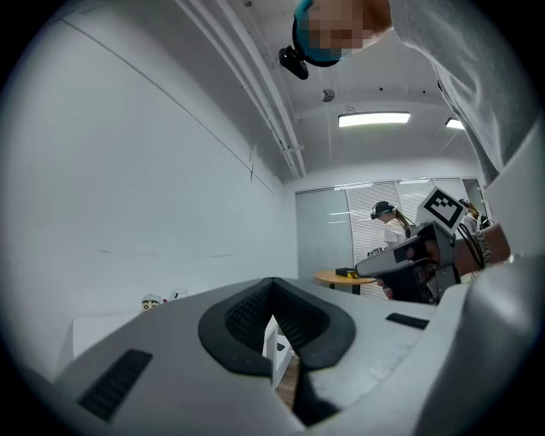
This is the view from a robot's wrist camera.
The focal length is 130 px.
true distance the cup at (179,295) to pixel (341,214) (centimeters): 266
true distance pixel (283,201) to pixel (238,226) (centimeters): 169
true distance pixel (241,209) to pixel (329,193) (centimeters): 195
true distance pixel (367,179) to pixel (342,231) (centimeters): 123
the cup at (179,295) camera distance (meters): 0.60
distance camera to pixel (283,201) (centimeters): 285
